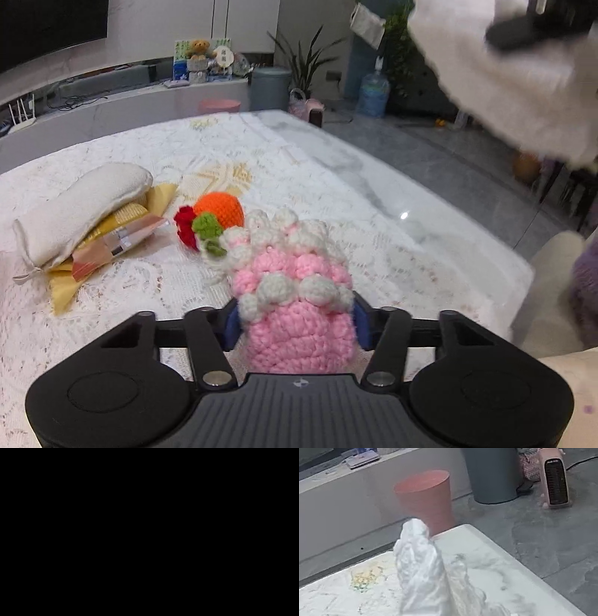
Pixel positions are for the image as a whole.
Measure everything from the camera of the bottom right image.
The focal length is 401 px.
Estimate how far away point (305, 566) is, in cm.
167.8
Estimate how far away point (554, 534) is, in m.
1.41
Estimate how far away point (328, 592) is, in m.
0.60
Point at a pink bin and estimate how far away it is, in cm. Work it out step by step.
Location: (425, 497)
Endpoints: (404, 511), (451, 496)
Size in pixels = √((451 - 404)² + (511 - 496)²) = 49 px
Actual size ≈ 18.8 cm
Depth = focal length · actual size / size in pixels = 401 · 18.8 / 49 = 153.9 cm
